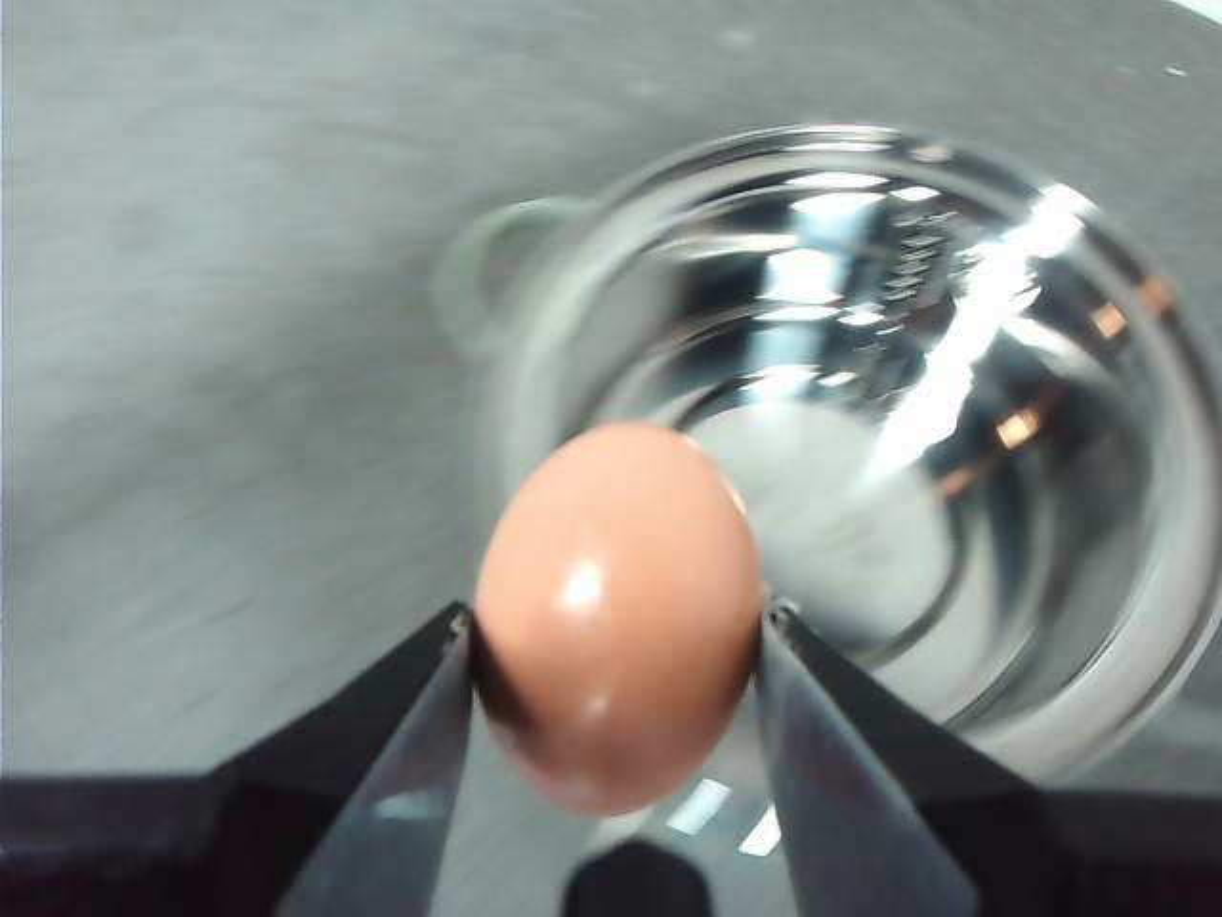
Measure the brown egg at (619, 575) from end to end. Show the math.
Real span ≈ 5.4 cm
Endpoints: (619, 425), (619, 810)
Span in the image = 810 − 425 = 385 px
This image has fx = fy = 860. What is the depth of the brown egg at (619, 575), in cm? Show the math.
Distance from the camera = focal length × real span ÷ span in the image = 860 × 5.4 ÷ 385 = 12.1 cm
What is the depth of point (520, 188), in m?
0.49
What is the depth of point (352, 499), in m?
0.41
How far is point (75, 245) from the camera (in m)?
0.48
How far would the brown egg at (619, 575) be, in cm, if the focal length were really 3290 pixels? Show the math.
Distance from the camera = focal length × real span ÷ span in the image = 3290 × 5.4 ÷ 385 = 46.1 cm
